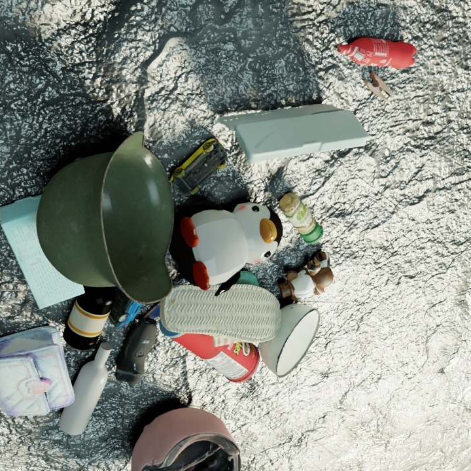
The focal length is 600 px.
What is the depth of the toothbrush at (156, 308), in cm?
108.0
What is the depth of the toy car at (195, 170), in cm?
94.5
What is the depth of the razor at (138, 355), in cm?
109.1
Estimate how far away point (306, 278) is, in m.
1.13
